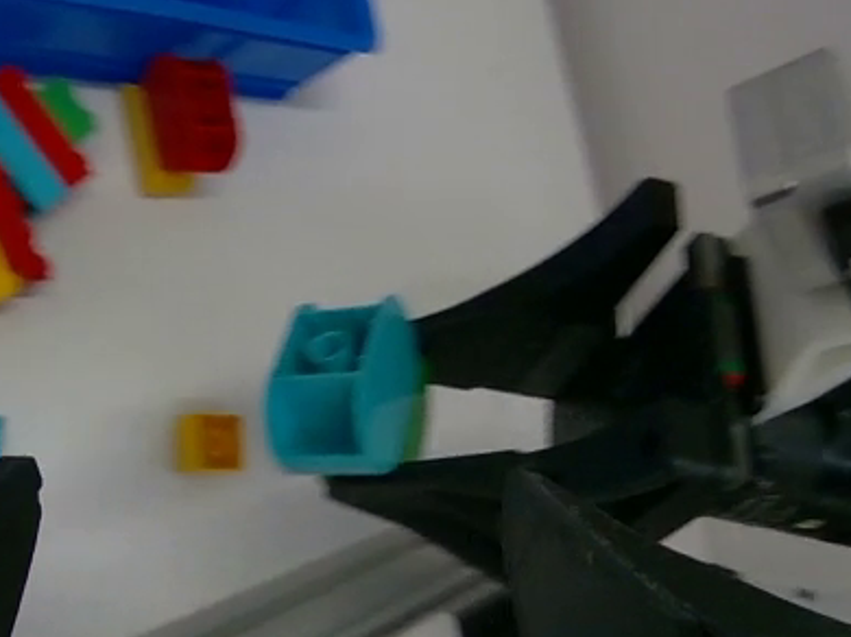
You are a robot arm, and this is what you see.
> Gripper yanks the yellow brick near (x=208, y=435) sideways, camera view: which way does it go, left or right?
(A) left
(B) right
(B) right
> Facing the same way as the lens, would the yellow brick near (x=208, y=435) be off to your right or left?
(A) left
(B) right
(A) left
